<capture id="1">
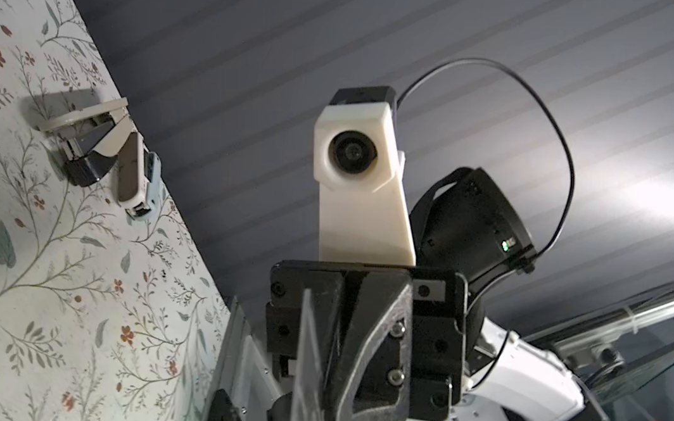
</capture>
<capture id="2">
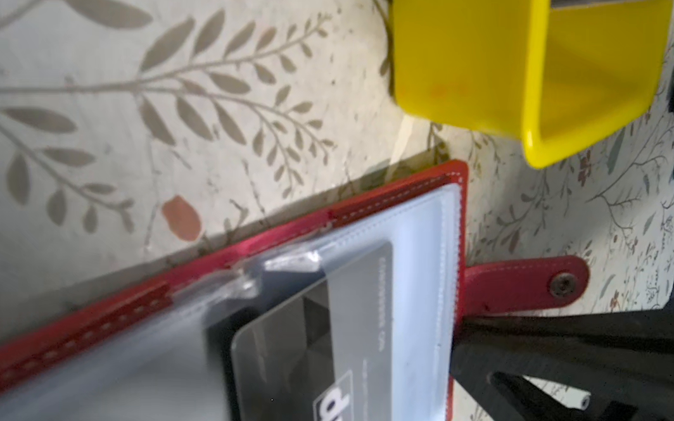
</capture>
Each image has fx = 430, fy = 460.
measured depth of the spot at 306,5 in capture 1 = 59.8 cm.
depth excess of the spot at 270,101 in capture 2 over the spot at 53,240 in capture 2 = 2.7 cm.
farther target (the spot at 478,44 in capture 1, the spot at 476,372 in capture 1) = The spot at 478,44 in capture 1.
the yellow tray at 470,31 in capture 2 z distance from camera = 9.4 cm.
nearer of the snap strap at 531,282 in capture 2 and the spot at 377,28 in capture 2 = The spot at 377,28 in capture 2.
